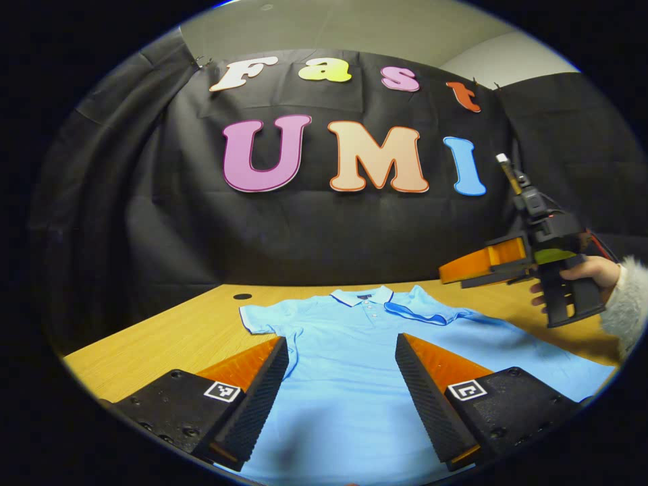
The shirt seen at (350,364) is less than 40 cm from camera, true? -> Yes
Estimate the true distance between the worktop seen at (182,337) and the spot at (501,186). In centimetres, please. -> The distance is about 110.3 cm.
